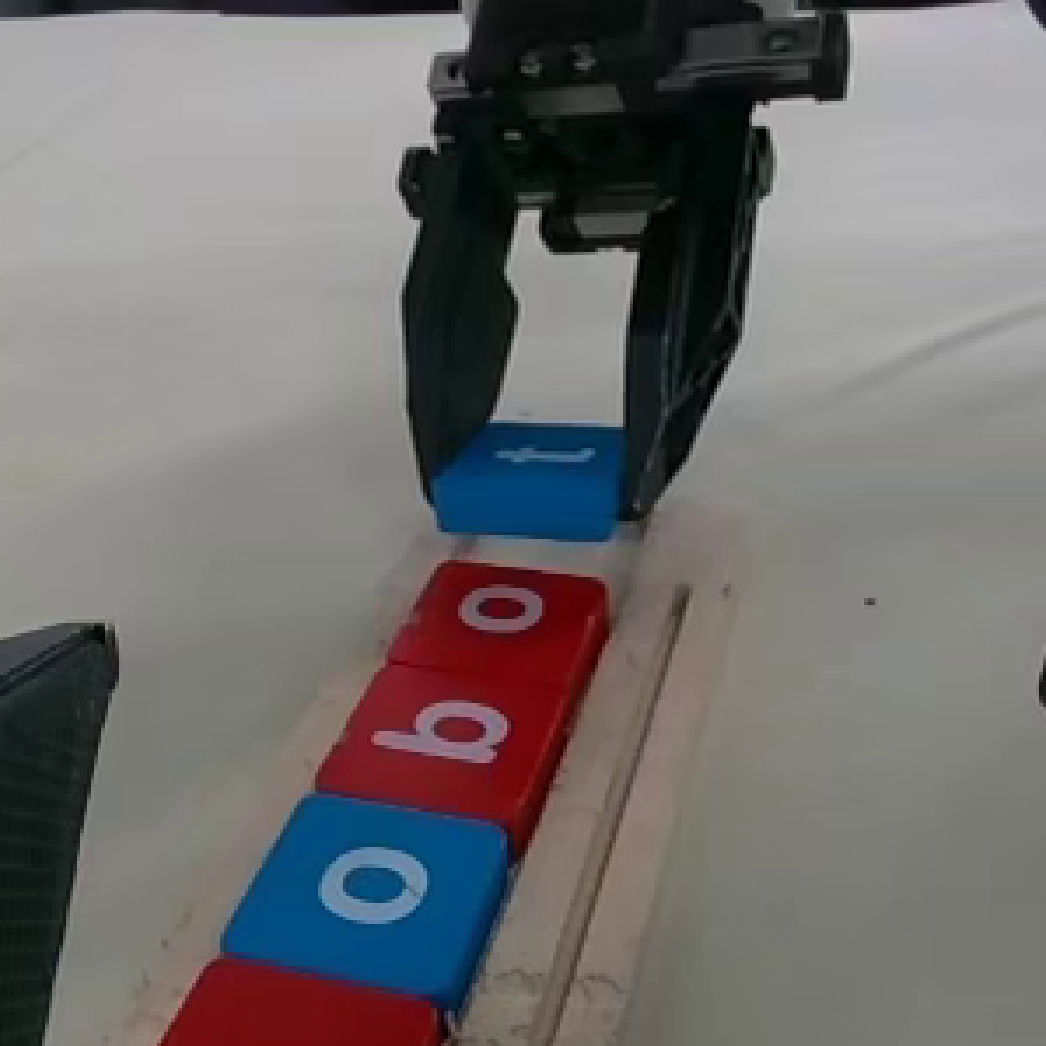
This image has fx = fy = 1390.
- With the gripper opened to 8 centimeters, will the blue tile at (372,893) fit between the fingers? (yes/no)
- Yes
